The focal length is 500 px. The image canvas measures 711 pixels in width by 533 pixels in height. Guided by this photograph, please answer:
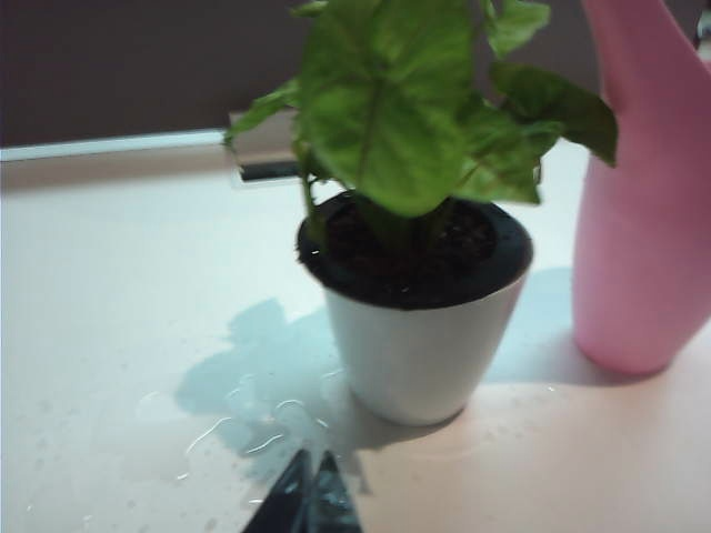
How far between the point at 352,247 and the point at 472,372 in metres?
0.105

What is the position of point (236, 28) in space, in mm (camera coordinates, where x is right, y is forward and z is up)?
(-168, 660, 312)

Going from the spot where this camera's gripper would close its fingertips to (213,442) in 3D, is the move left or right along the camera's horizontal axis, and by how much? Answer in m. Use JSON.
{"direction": "left", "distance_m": 0.089}

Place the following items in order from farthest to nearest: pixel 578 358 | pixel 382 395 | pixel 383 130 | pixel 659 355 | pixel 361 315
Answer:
pixel 578 358 → pixel 659 355 → pixel 382 395 → pixel 361 315 → pixel 383 130

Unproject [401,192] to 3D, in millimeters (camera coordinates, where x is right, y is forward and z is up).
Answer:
(14, 189, 28)

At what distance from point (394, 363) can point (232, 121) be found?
52.6cm

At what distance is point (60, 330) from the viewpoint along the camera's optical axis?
417 millimetres

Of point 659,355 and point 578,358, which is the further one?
point 578,358

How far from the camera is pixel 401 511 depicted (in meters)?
0.295

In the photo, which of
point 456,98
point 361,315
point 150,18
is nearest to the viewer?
point 456,98

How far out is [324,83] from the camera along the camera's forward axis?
18.5 centimetres

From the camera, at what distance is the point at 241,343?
1.337 ft

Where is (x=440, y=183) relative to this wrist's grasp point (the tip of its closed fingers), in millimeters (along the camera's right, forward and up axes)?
(36, 82, 67)

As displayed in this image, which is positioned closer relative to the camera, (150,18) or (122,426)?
(122,426)

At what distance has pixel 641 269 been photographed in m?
0.319

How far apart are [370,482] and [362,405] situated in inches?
2.32

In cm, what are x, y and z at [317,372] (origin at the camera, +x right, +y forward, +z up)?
(-3.6, 38.4, -8.0)

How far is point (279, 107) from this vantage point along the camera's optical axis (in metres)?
0.217

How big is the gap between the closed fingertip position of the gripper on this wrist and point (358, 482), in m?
0.234

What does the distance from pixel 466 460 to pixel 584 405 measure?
103 millimetres

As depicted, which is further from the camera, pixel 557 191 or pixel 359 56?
pixel 557 191

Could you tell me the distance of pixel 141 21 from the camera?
626mm

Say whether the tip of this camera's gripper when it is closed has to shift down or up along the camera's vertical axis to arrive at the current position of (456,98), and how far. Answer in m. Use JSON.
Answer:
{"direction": "up", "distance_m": 0.090}

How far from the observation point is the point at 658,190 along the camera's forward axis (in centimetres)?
27.6

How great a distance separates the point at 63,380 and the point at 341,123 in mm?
311

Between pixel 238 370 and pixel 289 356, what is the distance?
0.040 metres

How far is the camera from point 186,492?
0.302 meters
